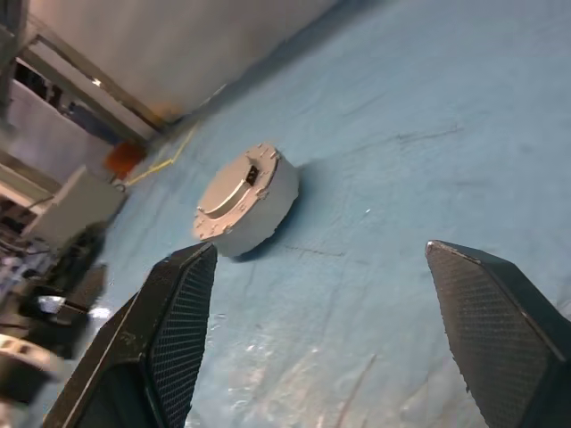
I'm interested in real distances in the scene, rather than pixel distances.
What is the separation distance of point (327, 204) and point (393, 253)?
0.247 feet

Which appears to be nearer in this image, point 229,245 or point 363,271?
point 363,271

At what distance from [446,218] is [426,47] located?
0.164 m

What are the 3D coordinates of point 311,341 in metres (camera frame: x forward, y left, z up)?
(0.186, -0.015, -0.066)

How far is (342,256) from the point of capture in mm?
205

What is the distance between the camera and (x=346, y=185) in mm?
241

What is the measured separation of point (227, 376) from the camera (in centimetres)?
21.7

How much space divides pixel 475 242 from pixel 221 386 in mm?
165

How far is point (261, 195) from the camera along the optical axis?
0.810 feet

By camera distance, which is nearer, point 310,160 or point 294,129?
point 310,160

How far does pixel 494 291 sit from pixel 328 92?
30.8 centimetres

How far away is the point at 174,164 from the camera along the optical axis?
2.232 ft

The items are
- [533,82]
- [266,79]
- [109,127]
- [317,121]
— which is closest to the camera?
[533,82]

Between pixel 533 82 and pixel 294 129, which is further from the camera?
pixel 294 129

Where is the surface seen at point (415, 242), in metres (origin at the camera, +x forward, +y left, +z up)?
(0.175, -0.065, -0.013)

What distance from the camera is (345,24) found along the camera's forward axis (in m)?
0.416

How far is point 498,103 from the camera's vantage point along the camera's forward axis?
0.187 metres

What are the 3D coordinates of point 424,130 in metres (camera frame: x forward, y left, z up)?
(0.217, -0.087, 0.052)

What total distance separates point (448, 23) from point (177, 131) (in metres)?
0.684

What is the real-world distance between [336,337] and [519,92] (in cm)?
15.7

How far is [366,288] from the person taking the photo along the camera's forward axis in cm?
18.0

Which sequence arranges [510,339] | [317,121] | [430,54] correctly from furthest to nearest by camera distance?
[317,121]
[430,54]
[510,339]

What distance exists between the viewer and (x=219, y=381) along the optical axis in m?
0.219
